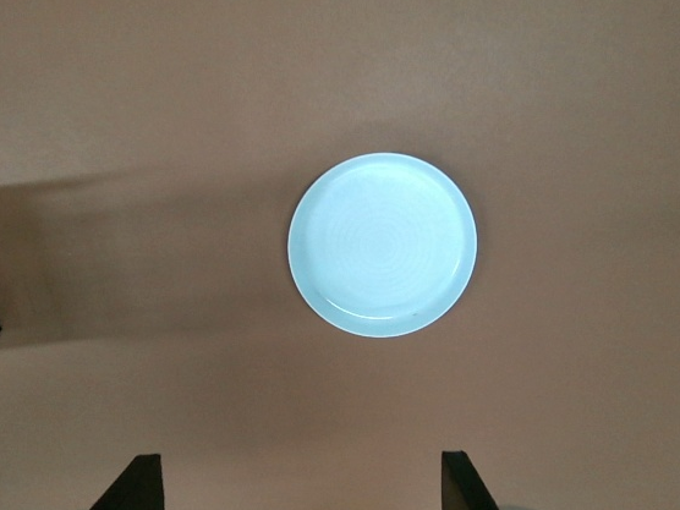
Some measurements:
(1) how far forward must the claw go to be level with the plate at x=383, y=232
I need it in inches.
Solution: Close to 12.8 inches.
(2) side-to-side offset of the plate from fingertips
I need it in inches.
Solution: 2.5 inches to the right, roughly.
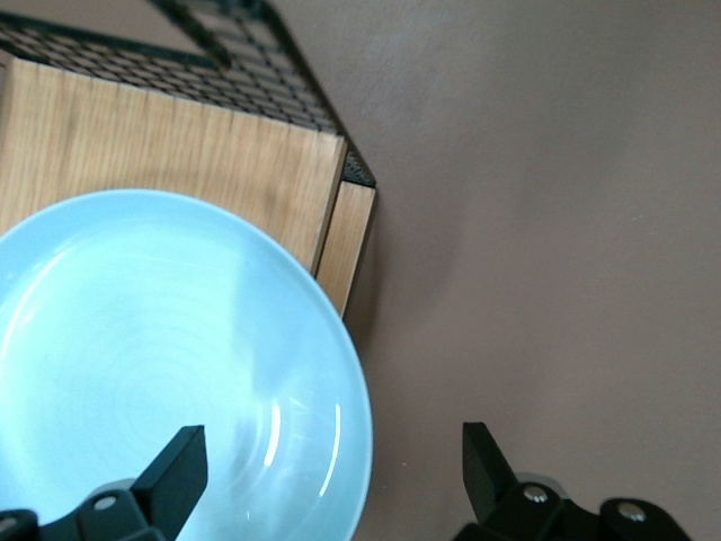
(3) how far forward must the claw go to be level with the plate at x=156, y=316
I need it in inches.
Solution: Close to 0.7 inches.
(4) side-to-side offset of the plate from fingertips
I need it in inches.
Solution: 2.9 inches to the left, roughly.
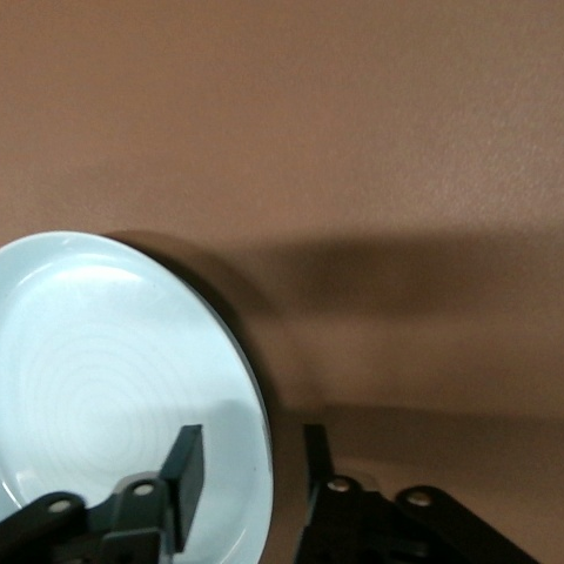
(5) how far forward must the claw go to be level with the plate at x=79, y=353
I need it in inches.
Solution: Close to 2.2 inches.
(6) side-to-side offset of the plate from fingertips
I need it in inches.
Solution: 3.3 inches to the left, roughly.
